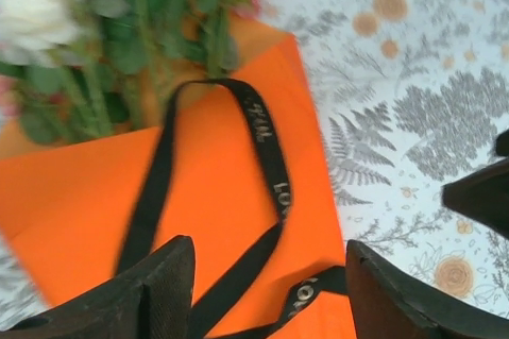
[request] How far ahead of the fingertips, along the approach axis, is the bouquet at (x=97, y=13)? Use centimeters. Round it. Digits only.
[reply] 26
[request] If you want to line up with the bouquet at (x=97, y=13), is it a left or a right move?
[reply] left
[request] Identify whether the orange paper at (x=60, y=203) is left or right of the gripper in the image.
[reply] left
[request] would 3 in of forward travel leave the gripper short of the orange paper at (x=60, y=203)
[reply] Yes.
